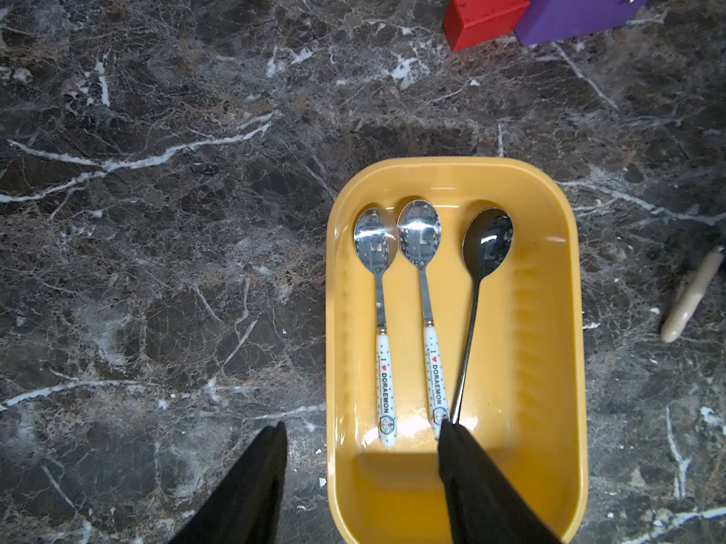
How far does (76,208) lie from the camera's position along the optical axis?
10.17 inches

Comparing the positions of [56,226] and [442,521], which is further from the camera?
[56,226]

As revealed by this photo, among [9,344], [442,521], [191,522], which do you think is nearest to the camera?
[191,522]

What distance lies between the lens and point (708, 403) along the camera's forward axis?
0.874 ft

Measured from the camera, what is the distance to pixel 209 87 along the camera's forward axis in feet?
0.864

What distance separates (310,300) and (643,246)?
29.3 cm

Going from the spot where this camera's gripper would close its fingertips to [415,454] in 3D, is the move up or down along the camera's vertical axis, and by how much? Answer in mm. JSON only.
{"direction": "down", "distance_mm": 93}

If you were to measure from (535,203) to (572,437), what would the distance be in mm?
148

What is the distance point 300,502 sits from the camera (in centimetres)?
25.6

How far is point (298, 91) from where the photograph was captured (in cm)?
26.5

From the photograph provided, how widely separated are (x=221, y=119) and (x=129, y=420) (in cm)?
25.2

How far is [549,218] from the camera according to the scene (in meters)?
0.215

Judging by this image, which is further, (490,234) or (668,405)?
(668,405)

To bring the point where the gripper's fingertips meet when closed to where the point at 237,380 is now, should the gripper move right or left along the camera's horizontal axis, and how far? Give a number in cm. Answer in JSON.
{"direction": "left", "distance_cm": 10.4}

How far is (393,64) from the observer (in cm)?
26.8

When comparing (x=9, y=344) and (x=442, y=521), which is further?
(x=9, y=344)

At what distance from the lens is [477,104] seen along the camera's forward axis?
0.881 feet

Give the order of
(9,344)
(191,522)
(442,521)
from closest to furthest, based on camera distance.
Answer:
(191,522), (442,521), (9,344)

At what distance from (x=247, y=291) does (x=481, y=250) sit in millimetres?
196

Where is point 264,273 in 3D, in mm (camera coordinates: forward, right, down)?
(261, -84, 1)

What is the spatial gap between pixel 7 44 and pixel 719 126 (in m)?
0.638

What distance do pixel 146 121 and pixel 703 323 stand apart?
0.511 m

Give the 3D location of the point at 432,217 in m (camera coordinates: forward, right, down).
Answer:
(0.244, 0.055, -0.041)

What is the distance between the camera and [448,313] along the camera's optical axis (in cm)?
26.1

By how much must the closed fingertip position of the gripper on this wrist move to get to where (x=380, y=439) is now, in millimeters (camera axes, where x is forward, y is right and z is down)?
(153, 15, 78)

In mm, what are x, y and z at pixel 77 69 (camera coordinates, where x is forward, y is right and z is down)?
(261, -253, -168)

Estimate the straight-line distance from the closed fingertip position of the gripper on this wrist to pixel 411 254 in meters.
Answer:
0.170
